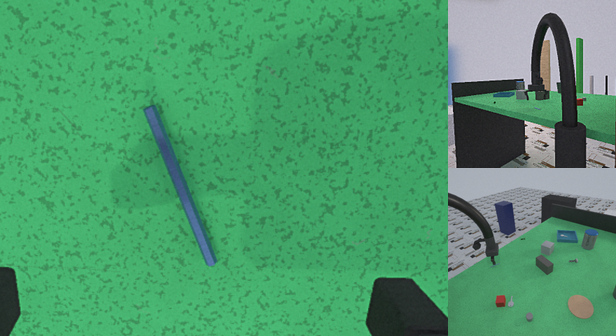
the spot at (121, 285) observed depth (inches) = 5.8
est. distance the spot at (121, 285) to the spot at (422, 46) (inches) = 4.4
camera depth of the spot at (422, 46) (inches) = 5.1
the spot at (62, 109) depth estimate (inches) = 5.0
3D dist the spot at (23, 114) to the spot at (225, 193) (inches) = 2.4
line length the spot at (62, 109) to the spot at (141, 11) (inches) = 1.4
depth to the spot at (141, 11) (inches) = 4.7
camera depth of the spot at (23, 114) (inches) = 5.0
